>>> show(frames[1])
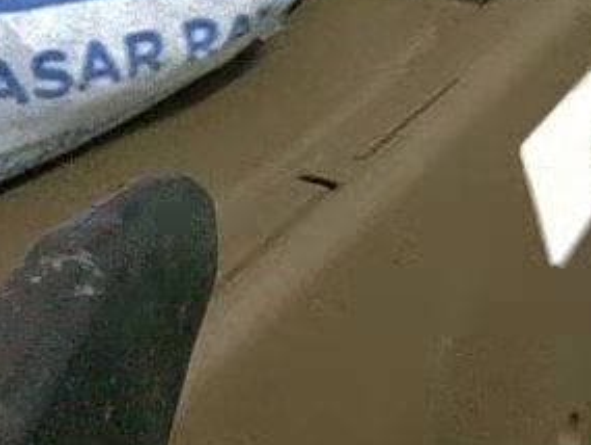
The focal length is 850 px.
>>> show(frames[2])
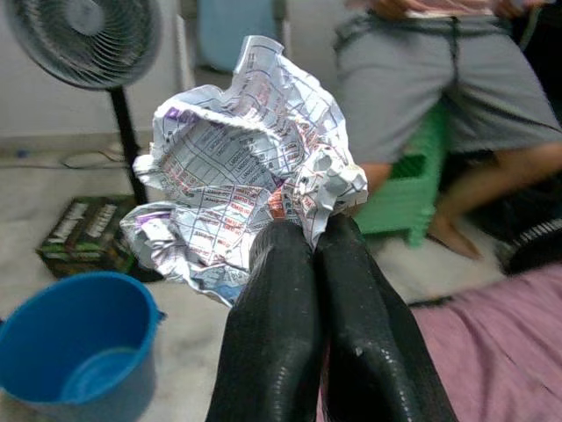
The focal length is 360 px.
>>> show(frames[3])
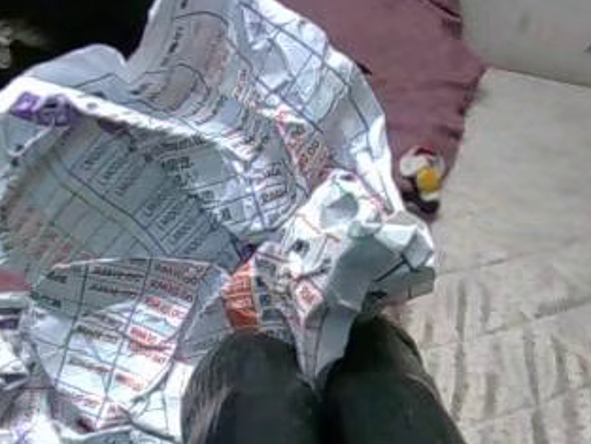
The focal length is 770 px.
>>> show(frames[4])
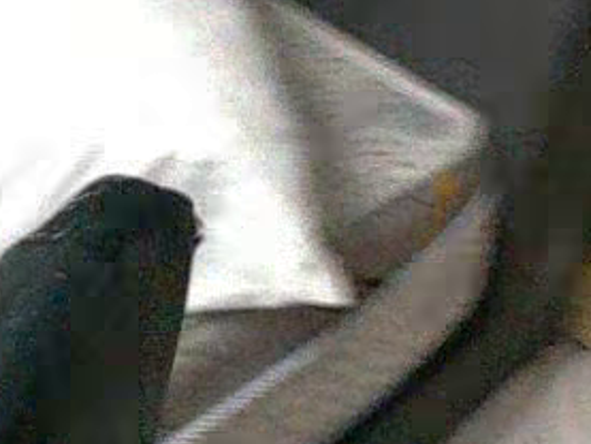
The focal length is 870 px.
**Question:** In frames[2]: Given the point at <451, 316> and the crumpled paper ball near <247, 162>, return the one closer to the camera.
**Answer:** crumpled paper ball near <247, 162>

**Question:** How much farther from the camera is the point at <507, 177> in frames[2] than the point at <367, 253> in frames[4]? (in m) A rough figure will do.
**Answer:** 0.22

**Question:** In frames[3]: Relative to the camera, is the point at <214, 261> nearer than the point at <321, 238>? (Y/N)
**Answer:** N

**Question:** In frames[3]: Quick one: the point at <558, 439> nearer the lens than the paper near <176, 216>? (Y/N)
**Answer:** N

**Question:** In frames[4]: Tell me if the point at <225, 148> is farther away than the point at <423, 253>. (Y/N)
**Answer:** N

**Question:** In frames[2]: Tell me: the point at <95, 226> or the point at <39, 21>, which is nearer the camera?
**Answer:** point at <39, 21>

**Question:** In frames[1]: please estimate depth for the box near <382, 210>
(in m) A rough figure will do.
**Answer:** 0.22

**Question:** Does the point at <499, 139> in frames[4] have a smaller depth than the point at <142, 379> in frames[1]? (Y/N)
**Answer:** N

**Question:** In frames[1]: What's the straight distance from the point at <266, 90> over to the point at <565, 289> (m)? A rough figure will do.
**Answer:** 0.13

